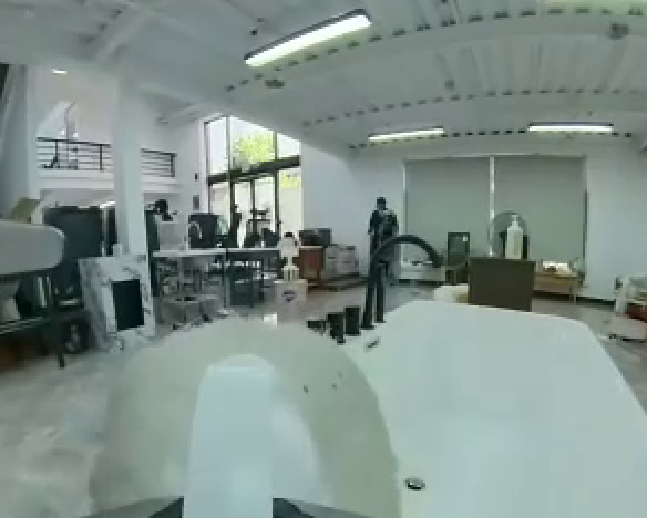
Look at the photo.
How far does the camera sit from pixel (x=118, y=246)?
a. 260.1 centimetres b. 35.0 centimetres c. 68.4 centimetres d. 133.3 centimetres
a

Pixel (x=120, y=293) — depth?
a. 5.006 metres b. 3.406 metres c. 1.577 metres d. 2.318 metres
d

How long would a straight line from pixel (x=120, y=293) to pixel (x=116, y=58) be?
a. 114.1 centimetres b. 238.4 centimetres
b

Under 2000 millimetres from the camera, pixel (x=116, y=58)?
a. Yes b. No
b

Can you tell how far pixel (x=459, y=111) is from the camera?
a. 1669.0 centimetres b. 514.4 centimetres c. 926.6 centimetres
b

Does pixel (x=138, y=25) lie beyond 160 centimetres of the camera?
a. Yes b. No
a

